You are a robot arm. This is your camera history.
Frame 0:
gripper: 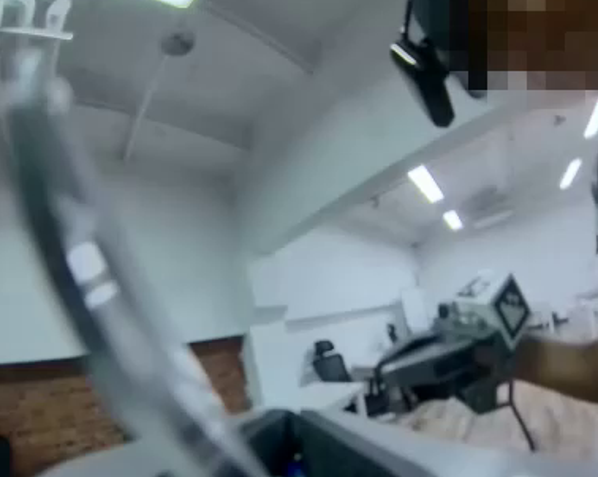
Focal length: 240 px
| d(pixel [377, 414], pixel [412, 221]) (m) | 3.88 |
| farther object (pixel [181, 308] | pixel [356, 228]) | pixel [356, 228] |
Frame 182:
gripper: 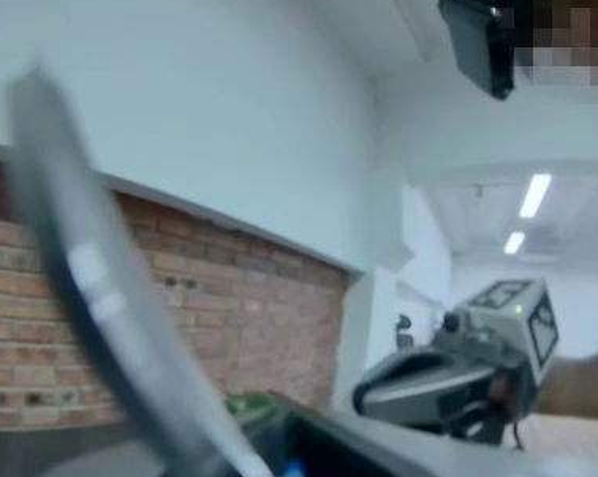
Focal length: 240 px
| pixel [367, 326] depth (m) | 1.32 |
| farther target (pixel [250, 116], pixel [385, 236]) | pixel [385, 236] |
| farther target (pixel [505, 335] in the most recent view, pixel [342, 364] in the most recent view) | pixel [342, 364] in the most recent view |
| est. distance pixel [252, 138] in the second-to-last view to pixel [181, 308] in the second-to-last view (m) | 1.71 |
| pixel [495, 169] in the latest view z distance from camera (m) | 1.27 |
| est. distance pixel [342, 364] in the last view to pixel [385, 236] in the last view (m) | 0.83 |
